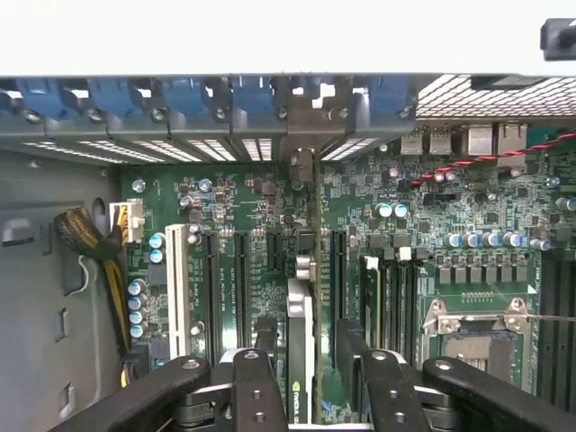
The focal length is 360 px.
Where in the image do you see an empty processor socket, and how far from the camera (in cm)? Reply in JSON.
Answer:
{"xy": [477, 338], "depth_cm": 23.6}

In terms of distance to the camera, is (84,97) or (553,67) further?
(84,97)

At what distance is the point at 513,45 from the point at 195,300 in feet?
0.680

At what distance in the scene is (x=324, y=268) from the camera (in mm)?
229

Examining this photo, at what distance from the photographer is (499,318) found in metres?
0.231

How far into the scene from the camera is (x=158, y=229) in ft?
0.738

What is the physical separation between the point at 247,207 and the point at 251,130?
0.112 m

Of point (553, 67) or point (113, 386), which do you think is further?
point (113, 386)

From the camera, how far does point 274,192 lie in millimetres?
226

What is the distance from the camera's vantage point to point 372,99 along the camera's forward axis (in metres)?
0.108

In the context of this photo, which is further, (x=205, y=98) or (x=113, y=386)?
(x=113, y=386)

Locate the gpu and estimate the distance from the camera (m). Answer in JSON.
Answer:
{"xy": [301, 360], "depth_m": 0.166}

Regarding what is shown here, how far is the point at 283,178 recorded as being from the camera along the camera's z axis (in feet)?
0.743

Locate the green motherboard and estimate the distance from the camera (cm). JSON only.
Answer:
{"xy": [450, 208], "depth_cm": 23.2}

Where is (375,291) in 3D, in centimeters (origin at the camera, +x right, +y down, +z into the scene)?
(5.2, 4.1, 20.7)

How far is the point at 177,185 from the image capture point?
8.82 inches

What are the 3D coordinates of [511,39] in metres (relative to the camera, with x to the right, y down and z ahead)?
(0.050, -0.040, 0.078)

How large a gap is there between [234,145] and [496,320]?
21.0cm

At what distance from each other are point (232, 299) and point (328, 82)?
0.158 meters

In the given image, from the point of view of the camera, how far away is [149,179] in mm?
223
